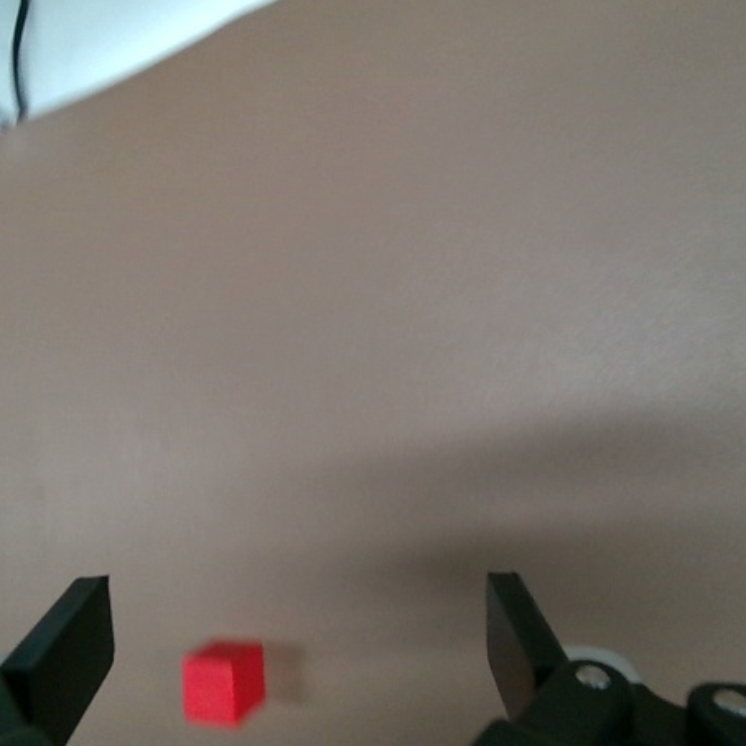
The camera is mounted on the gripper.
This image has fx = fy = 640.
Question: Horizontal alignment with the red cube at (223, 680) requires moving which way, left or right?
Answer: left

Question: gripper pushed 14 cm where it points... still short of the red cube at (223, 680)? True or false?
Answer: true

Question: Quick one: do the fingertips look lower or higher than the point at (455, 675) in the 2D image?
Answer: higher

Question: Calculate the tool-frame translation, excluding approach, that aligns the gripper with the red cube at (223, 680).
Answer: left 5.5 cm, down 14.9 cm

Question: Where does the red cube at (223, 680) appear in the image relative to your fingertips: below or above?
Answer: below

